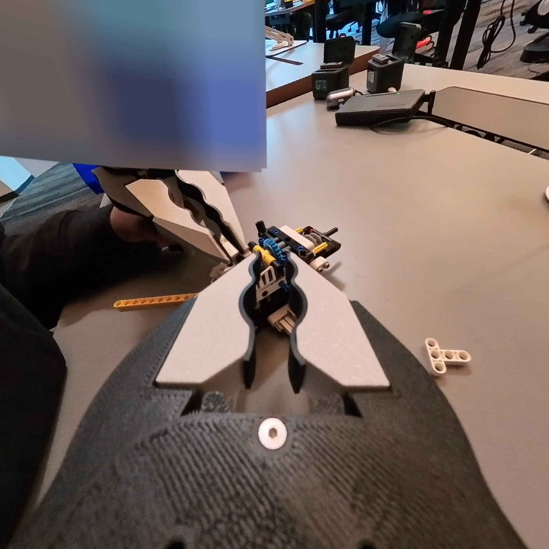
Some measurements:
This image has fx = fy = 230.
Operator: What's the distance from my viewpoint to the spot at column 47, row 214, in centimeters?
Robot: The spot at column 47, row 214 sits about 238.0 centimeters away.
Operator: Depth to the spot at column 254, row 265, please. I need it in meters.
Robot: Maybe 0.119 meters.
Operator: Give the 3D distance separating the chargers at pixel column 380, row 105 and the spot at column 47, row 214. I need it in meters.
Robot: Estimated: 3.236 meters.
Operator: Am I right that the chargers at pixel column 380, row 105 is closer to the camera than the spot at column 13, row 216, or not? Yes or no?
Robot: yes
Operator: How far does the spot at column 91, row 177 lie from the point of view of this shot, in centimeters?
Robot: Maybe 38.8 centimeters.
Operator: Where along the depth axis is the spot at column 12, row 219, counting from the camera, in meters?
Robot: The camera is 2.514 meters from the spot at column 12, row 219.
